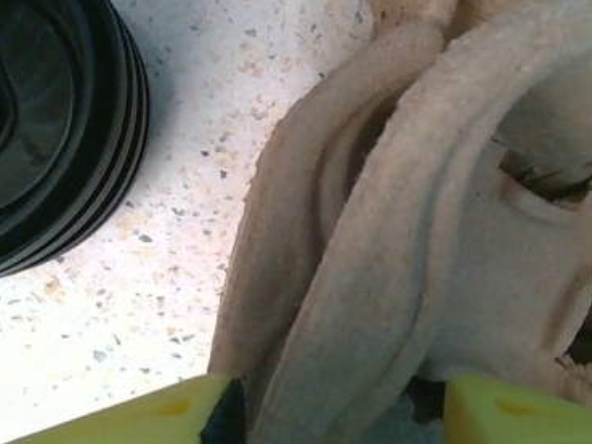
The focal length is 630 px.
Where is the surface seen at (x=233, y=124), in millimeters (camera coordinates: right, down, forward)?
(-19, -31, 197)

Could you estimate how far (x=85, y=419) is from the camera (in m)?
0.08

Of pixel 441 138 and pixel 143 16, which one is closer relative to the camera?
pixel 441 138

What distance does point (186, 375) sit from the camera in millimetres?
205

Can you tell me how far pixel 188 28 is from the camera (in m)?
0.19

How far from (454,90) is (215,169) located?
0.14 meters

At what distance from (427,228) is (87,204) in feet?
0.32

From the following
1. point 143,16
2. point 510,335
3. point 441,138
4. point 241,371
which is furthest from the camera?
point 143,16

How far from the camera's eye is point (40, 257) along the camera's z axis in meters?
0.15

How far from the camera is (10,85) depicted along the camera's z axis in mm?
151

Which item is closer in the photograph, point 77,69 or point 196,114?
point 77,69

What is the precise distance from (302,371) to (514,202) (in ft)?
0.21

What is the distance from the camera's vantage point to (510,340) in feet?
0.41

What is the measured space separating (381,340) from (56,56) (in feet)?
0.36

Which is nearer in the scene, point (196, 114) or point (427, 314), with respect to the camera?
point (427, 314)

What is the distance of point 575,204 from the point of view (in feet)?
0.41

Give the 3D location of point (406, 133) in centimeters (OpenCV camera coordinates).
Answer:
(1.2, -0.9, 6.6)

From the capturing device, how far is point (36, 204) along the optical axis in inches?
5.34

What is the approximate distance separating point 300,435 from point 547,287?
71 millimetres

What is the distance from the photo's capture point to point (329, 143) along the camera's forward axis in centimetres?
10.1

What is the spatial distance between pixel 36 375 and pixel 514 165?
158 mm

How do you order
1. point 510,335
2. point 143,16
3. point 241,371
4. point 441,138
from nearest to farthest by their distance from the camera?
point 441,138 < point 241,371 < point 510,335 < point 143,16

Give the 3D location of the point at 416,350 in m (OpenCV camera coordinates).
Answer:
(0.015, 0.015, 0.076)
